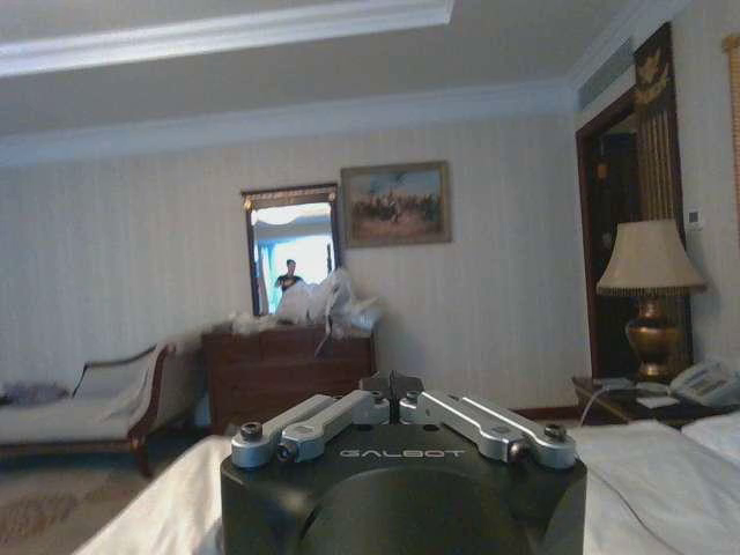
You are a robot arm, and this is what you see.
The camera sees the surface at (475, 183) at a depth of 3.40 meters.
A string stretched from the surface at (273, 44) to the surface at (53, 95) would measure 1.58 meters.
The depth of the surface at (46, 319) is 3.64 meters.
